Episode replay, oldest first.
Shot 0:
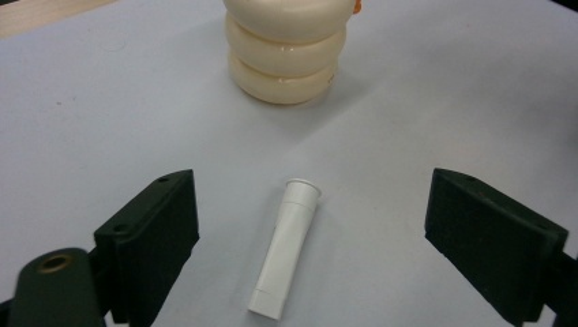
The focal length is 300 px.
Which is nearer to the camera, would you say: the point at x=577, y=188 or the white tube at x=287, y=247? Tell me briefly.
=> Should be the white tube at x=287, y=247.
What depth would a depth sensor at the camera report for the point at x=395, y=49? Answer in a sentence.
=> It's 13.4 inches away.
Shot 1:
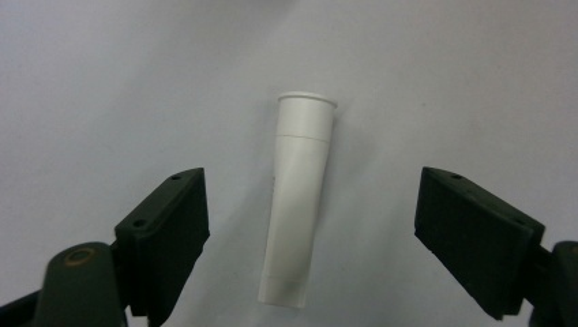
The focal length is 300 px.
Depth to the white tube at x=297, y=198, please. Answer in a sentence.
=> It's about 5.1 inches away.
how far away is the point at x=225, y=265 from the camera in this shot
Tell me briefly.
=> 5.8 inches.
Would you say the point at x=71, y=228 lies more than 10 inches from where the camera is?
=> no
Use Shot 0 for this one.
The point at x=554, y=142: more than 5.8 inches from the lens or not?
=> yes
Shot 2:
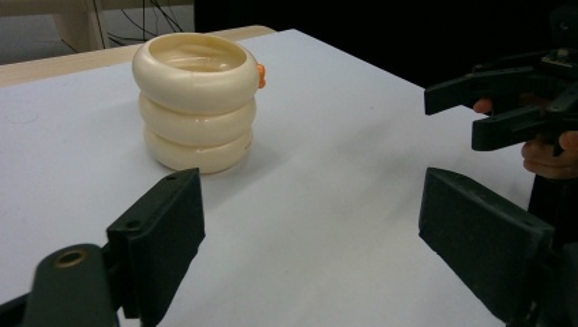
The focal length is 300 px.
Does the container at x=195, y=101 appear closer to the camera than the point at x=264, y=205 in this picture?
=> yes
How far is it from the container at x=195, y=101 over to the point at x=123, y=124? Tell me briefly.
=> About 5.6 inches apart.
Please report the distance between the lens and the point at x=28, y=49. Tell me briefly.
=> Roughly 67.9 inches.
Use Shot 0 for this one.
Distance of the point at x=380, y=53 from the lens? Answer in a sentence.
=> That's 13.1 inches.
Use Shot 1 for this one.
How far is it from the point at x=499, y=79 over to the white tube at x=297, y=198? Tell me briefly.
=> Estimated: 4.8 inches.
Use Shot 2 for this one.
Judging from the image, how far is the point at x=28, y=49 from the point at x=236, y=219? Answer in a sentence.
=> That's roughly 87.1 inches.
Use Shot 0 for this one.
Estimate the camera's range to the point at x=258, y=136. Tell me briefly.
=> Close to 10.1 inches.
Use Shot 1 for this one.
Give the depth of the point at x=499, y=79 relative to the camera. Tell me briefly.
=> Looks like 5.9 inches.
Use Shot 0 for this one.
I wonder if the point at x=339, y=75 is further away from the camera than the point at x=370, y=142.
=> yes
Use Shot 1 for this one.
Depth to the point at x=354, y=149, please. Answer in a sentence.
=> I'd estimate 5.9 inches.
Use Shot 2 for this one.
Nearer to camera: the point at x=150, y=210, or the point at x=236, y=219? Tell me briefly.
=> Closer: the point at x=150, y=210
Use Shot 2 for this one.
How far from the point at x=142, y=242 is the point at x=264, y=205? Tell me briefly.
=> About 8.1 inches apart.
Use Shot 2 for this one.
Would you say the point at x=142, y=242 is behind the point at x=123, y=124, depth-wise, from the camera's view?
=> no
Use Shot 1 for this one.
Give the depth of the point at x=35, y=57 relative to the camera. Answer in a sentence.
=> I'd estimate 6.1 inches.
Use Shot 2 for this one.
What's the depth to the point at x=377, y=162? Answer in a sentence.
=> It's 13.6 inches away.
